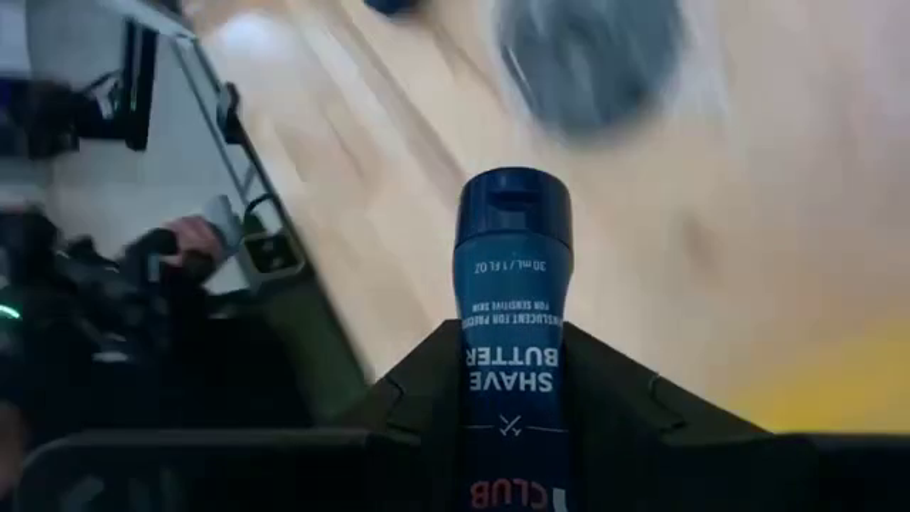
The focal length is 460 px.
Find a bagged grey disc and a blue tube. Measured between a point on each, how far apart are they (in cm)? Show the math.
Bagged grey disc: pixel (589, 50), depth ≈ 20.8 cm
Blue tube: pixel (514, 243), depth ≈ 8.8 cm
Gap in the image plane ≈ 10.3 cm
Depth gap = 20.8 − 8.8 = 12.0 cm
Distance = √(gap in the image plane² + depth gap²) = √(10.3² + 12.0²) = 15.8 cm
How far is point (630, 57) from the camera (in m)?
0.195
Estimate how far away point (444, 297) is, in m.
0.314
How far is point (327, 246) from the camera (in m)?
0.412
